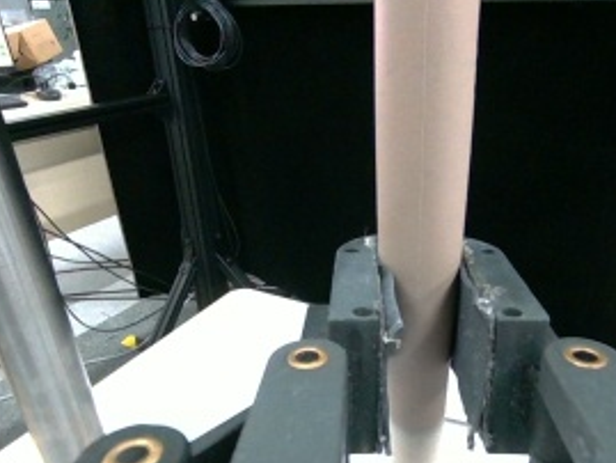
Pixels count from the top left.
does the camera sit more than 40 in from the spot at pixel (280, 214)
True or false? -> true
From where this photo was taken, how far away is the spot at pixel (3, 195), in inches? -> 4.9 in or so.
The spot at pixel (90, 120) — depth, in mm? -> Somewhere near 1236 mm.
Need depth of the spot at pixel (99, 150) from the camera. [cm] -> 176.1 cm from the camera.
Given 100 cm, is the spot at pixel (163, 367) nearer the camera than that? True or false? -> true
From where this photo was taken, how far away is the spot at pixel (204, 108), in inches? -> Somewhere near 57.6 in.
